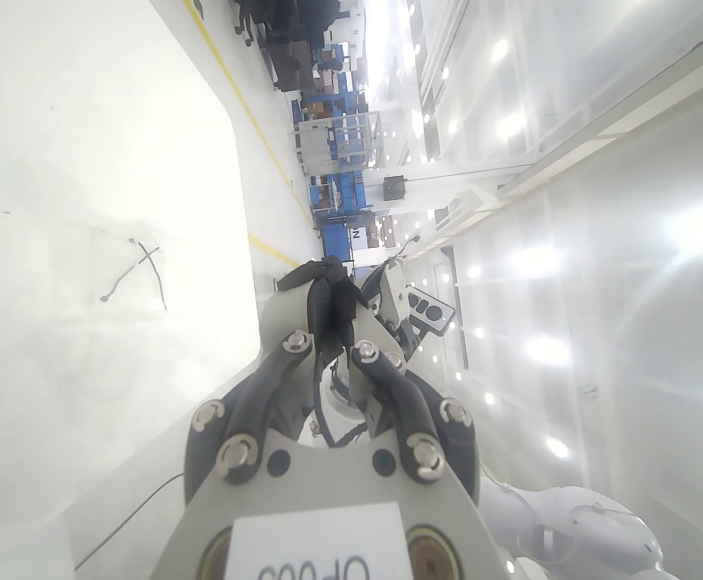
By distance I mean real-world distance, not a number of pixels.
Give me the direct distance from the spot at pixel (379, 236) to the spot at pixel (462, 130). approx 301.1cm
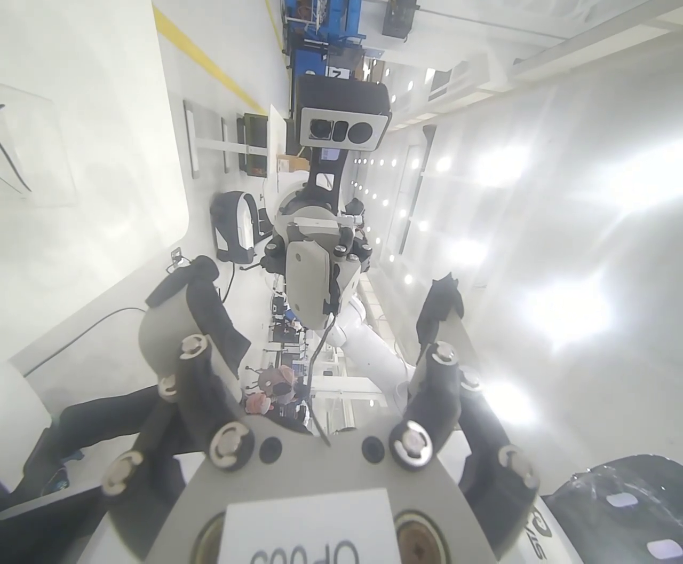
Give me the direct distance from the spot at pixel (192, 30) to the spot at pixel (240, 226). approx 137.8cm
